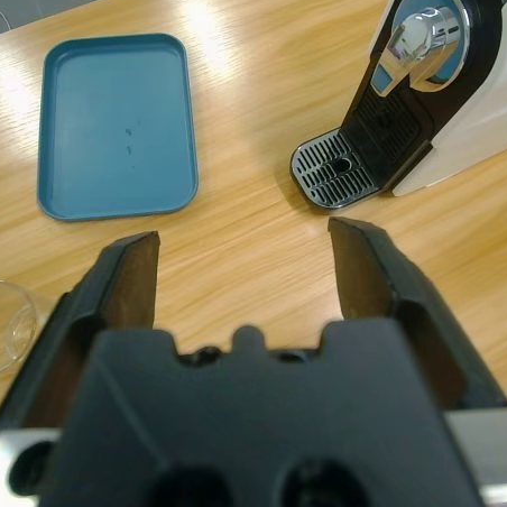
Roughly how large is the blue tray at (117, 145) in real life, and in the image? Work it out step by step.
Real size ≈ 16.8 cm
Opposite edges: (41, 133), (192, 120)
Size in pixels = √((192 − 41)² + (133 − 120)²) = 152 px
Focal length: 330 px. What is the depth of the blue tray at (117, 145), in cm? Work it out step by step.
Distance from the camera = focal length × real size ÷ size in pixels = 330 × 16.8 ÷ 152 = 36.5 cm
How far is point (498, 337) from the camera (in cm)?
32.9
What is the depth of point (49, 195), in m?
0.356
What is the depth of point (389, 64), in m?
0.222
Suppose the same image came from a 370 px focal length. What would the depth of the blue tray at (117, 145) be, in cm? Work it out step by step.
Distance from the camera = focal length × real size ÷ size in pixels = 370 × 16.8 ÷ 152 = 40.9 cm
